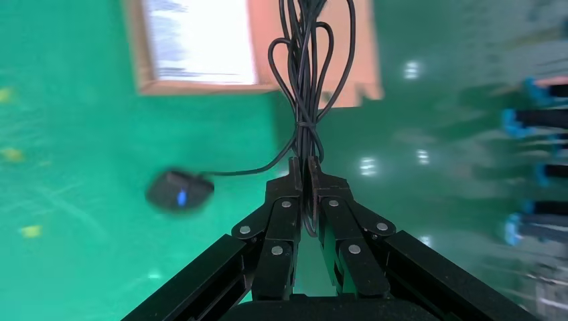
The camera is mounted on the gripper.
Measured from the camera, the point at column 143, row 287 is 35 cm away.
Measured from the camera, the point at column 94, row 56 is 32 cm away.
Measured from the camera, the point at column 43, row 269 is 30 cm away.
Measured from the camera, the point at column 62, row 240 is 31 cm away.
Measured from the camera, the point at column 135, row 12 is 34 cm away.
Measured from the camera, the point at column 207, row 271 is 8 cm away.
